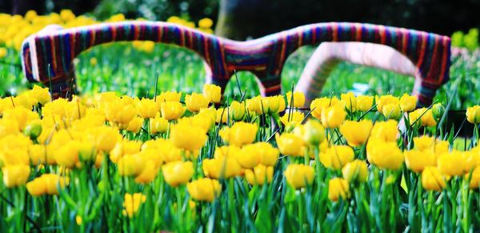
The maximum extent of the eyeglasses is roughly 5 feet.
